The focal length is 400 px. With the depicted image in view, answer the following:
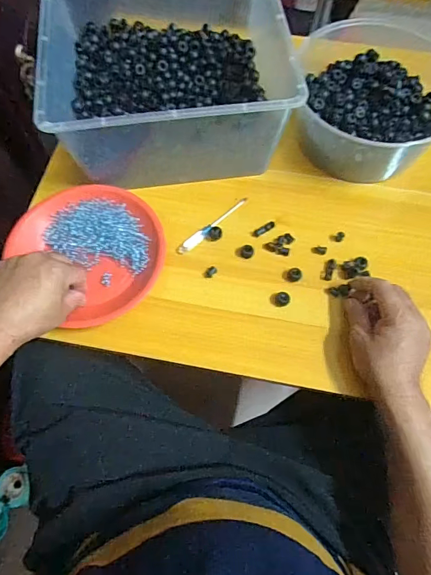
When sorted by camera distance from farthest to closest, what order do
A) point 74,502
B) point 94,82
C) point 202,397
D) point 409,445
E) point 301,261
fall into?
point 202,397 > point 94,82 > point 301,261 > point 74,502 > point 409,445

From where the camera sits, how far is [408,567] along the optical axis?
0.368 metres

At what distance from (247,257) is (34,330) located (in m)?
0.268

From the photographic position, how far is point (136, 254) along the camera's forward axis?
517 mm

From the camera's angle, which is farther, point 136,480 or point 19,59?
point 19,59

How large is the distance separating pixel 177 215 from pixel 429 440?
0.394m

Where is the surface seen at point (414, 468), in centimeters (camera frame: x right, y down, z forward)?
(19.0, 17.3, 38.6)

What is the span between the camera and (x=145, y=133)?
539 millimetres

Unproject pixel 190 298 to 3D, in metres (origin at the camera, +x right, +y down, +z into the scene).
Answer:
(-0.031, 0.013, 0.508)

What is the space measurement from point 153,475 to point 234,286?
0.795 feet

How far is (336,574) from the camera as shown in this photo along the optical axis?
339 mm

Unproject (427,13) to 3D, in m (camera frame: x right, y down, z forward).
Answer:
(0.824, -1.066, 1.570)

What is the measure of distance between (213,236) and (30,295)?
0.238m

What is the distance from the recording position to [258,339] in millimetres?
491

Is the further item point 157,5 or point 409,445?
point 157,5

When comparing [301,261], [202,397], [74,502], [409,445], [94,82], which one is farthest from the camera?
[202,397]

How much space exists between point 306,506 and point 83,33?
0.710 meters

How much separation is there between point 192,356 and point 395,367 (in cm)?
22.7

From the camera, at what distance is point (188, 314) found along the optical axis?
0.504m

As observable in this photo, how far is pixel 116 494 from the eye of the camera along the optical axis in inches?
17.63

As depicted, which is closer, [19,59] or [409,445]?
[409,445]

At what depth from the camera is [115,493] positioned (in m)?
0.447

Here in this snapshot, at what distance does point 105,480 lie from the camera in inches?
17.81
